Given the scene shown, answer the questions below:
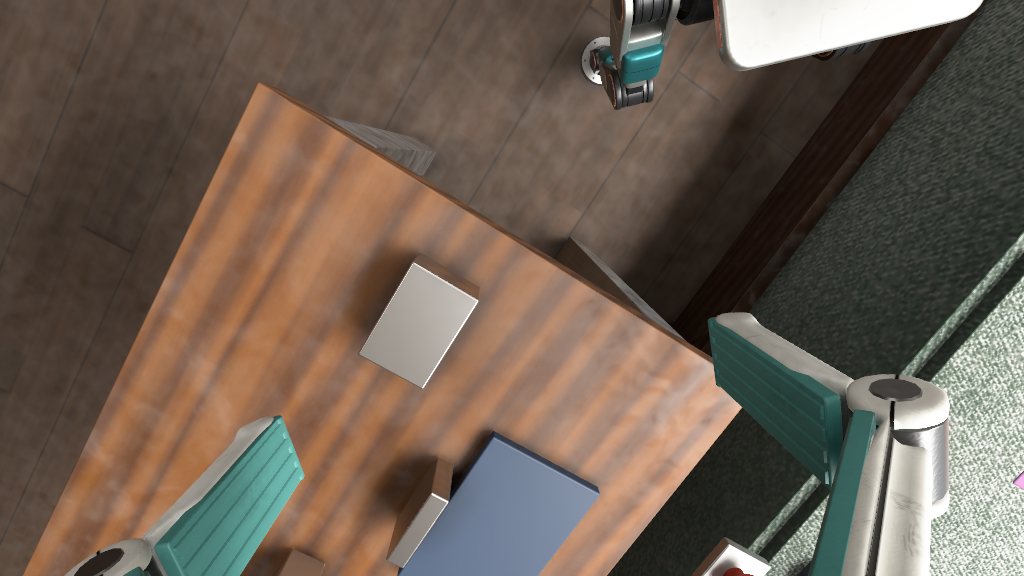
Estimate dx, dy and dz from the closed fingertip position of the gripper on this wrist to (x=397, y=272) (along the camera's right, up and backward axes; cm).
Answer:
(-9.3, 5.0, -25.3)

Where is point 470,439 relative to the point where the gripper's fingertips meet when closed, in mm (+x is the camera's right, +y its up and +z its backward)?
(-35, -104, -296)

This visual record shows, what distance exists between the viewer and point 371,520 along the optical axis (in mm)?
483

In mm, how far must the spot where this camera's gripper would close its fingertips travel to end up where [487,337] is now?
271

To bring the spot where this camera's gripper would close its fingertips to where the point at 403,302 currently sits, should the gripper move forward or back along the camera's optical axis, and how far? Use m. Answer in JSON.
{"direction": "forward", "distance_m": 0.218}

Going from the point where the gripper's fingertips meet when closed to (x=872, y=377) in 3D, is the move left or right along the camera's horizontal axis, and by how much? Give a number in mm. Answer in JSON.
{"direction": "right", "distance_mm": 83}

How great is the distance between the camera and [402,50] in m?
1.061

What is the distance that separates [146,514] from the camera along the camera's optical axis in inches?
18.58

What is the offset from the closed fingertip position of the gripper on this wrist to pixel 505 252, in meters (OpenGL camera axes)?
(-0.002, 0.067, -0.252)

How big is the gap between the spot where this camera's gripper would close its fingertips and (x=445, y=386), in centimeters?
29.1

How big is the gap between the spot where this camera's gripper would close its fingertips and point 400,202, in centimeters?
27.5

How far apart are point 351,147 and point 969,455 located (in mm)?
859

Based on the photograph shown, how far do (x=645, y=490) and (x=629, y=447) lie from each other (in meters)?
0.052

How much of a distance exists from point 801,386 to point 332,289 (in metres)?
0.379

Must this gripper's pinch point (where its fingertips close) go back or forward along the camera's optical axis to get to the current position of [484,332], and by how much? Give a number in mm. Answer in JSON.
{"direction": "forward", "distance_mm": 269}

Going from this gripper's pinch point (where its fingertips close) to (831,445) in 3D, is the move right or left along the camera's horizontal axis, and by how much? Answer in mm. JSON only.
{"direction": "right", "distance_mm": 75}

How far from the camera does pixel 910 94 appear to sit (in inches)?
35.88

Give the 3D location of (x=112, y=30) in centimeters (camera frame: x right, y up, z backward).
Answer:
(-83.0, 53.5, -103.1)

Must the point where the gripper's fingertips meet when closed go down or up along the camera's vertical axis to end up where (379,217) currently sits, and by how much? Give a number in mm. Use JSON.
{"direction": "up", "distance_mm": 95}

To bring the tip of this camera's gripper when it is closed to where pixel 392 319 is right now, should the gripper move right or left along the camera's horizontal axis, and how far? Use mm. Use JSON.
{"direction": "left", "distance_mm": 90}
